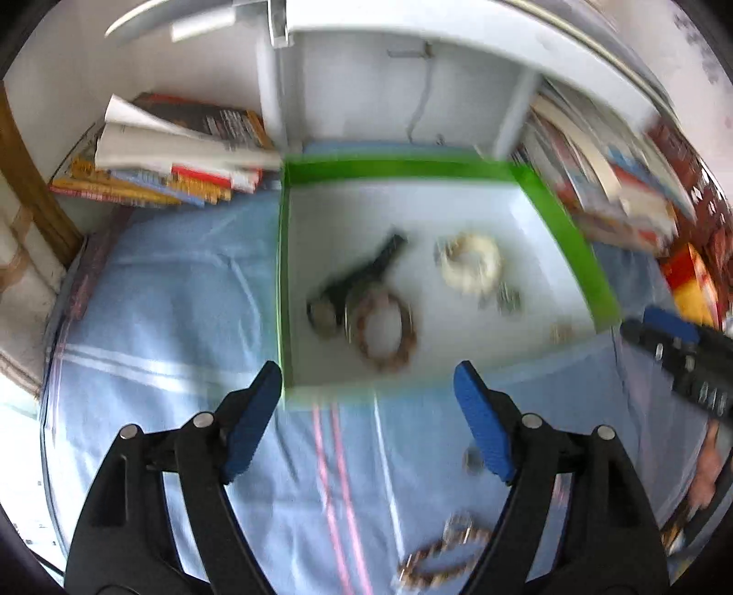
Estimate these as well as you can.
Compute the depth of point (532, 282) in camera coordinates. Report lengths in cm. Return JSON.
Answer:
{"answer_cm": 26.7}
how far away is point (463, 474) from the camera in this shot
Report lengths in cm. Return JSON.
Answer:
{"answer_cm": 17.4}
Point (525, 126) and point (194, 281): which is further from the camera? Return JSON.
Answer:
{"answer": "point (525, 126)"}
